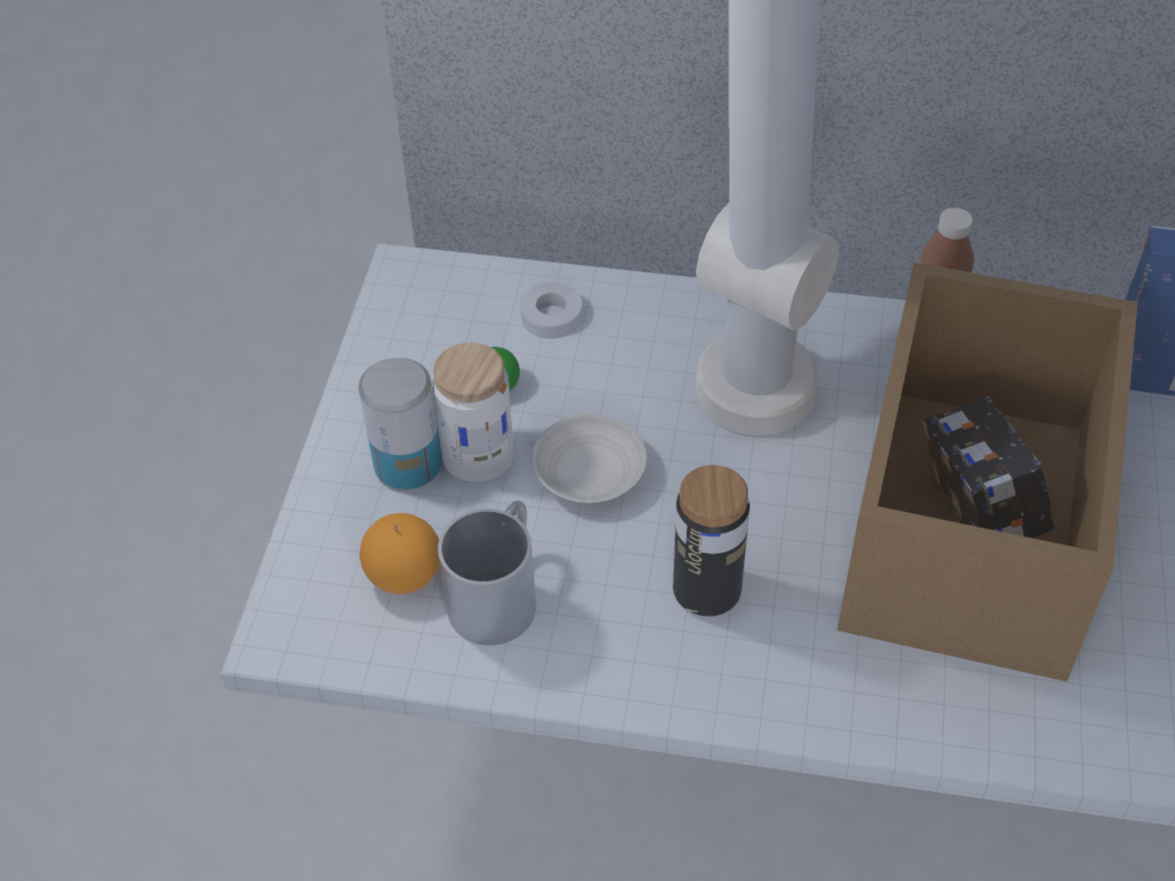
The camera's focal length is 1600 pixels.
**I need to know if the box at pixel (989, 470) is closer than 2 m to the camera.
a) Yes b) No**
a

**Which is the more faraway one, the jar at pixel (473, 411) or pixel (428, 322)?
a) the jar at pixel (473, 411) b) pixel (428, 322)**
b

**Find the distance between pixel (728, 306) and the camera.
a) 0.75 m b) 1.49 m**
b

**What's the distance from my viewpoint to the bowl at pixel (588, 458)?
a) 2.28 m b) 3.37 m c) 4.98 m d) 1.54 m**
d

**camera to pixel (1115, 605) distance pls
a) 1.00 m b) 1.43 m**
b

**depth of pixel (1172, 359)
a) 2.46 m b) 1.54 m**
b

